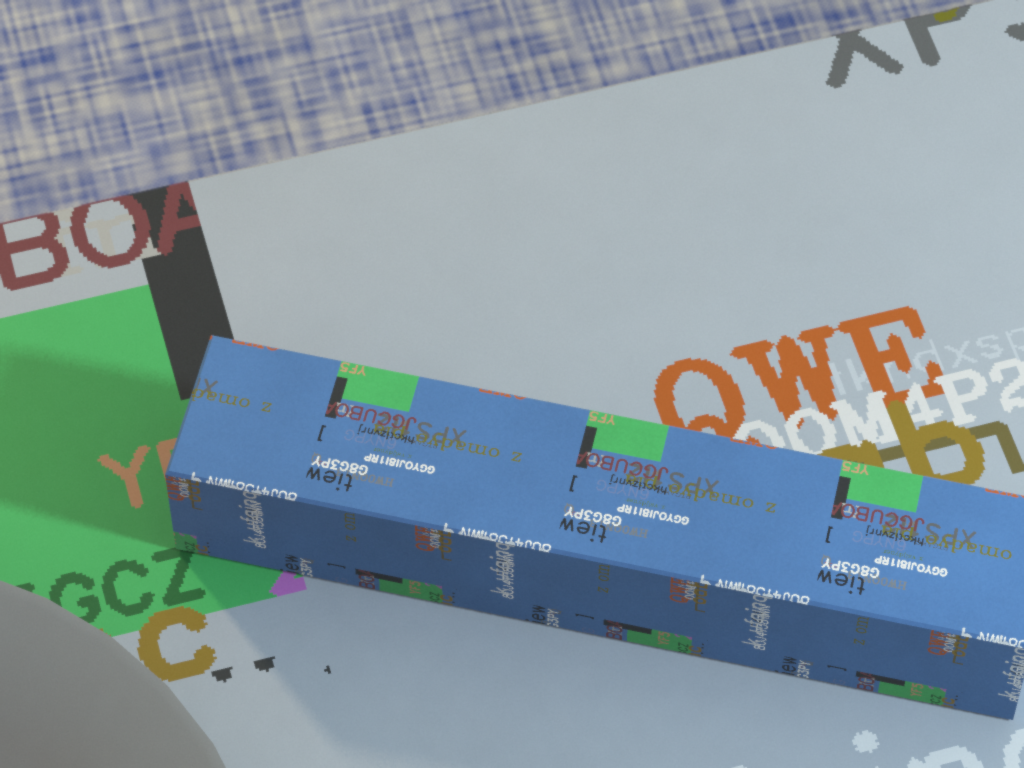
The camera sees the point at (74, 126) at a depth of 181 centimetres.
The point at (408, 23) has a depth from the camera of 184 centimetres.
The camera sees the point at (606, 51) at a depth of 183 centimetres.
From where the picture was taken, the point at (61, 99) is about 182 centimetres away.
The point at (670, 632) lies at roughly 87 centimetres from the camera.
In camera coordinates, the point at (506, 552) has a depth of 86 centimetres.
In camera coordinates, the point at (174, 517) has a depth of 88 centimetres.
